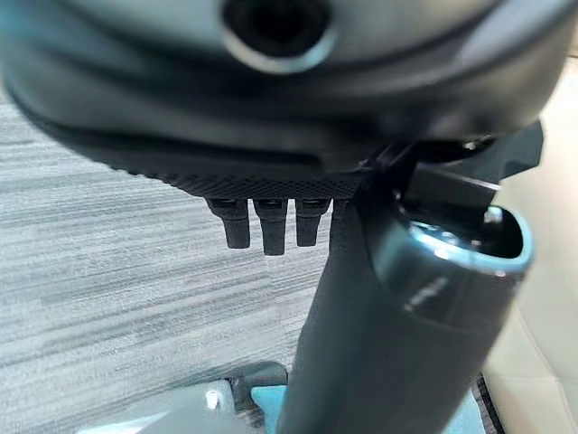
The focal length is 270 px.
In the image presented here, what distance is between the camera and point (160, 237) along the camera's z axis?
0.55 metres

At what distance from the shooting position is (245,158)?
0.06m

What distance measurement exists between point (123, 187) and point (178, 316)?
28.5 centimetres

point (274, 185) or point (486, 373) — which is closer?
point (274, 185)

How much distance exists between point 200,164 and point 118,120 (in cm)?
1.7

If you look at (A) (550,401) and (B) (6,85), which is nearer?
(B) (6,85)

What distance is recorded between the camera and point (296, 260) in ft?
2.00

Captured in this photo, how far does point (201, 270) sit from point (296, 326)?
0.23 meters

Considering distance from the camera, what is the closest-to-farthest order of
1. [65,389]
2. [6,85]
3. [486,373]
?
[6,85], [65,389], [486,373]

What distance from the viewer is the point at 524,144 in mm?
66

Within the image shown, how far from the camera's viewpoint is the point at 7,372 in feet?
1.47

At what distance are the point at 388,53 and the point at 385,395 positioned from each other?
0.08 meters

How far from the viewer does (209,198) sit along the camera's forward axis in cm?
9.4

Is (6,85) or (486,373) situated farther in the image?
(486,373)

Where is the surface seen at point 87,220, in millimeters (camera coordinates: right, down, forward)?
(-417, -14, 532)

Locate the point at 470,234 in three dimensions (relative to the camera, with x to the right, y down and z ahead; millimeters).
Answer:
(40, 2, 65)

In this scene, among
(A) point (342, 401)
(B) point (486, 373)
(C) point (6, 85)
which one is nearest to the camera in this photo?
(C) point (6, 85)

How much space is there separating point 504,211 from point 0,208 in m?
0.75

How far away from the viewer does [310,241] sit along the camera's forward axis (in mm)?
140

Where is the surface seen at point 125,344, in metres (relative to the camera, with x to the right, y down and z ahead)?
(-0.320, 0.211, 0.498)

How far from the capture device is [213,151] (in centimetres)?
5.9

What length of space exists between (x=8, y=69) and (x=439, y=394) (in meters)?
0.11

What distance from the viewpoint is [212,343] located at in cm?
52.8
